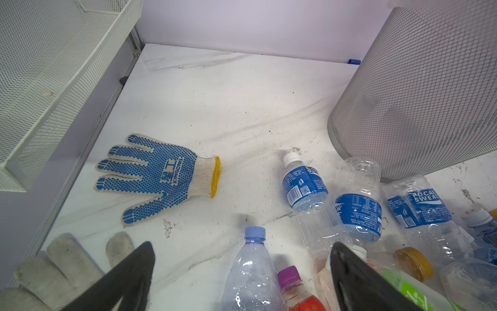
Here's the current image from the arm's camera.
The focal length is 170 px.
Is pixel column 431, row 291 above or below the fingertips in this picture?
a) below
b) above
a
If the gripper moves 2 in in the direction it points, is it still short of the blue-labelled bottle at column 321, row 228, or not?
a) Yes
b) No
a
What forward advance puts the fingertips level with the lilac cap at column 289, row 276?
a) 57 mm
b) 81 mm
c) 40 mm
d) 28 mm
b
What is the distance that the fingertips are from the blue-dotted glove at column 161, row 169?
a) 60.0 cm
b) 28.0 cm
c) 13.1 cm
b
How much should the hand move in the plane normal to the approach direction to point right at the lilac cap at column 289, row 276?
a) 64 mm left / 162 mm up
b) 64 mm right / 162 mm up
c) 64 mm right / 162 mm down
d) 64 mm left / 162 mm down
c
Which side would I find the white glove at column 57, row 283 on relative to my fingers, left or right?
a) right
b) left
b
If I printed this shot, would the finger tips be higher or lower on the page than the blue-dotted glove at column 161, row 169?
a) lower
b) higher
a
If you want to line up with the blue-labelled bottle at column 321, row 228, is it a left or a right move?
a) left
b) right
b
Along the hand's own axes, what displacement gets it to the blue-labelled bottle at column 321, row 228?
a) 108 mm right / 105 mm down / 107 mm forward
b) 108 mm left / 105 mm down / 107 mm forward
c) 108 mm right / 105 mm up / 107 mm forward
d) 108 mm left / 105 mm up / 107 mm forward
a
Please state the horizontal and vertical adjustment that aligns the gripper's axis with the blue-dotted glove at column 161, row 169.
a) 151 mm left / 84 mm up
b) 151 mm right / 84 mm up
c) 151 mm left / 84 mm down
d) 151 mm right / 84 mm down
c
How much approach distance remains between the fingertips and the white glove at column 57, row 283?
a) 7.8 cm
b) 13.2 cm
a
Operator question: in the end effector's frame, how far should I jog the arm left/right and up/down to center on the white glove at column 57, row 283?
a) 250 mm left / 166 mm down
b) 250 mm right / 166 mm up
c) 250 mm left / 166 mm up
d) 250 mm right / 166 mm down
a
